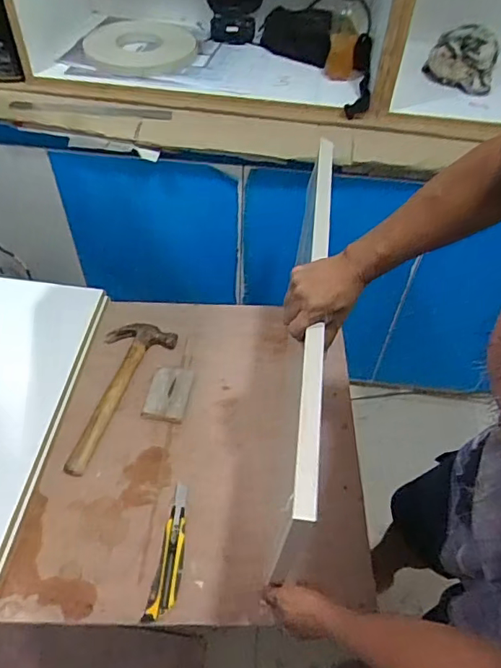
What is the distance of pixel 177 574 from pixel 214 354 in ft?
1.35

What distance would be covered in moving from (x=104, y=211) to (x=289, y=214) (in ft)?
1.43

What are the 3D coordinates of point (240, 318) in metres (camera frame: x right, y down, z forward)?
(-0.022, -0.034, 1.091)

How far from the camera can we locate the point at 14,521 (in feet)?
2.69

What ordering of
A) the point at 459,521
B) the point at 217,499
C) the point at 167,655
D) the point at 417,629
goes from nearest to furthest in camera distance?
1. the point at 417,629
2. the point at 459,521
3. the point at 217,499
4. the point at 167,655

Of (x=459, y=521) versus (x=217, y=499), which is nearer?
(x=459, y=521)

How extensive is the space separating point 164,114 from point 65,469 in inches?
28.01

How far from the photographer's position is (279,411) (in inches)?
38.15

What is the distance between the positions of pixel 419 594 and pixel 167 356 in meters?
0.82

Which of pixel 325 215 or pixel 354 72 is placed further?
pixel 354 72

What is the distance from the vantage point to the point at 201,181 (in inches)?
43.98

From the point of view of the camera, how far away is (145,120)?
3.376ft

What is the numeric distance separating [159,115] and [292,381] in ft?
1.97

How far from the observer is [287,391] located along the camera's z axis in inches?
38.81

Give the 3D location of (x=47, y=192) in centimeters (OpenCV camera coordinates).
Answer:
(-46.4, -32.4, 117.5)

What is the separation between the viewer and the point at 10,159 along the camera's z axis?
3.613 feet

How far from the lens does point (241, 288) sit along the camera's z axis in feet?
4.36

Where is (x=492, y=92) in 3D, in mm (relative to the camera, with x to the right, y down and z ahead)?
(497, -497, 1066)

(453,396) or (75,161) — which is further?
(453,396)

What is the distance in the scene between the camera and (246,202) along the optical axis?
3.768 ft

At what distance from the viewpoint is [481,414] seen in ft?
5.21

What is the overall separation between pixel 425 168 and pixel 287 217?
0.30 metres

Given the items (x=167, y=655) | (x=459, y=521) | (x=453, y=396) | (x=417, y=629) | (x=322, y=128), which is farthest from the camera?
(x=453, y=396)
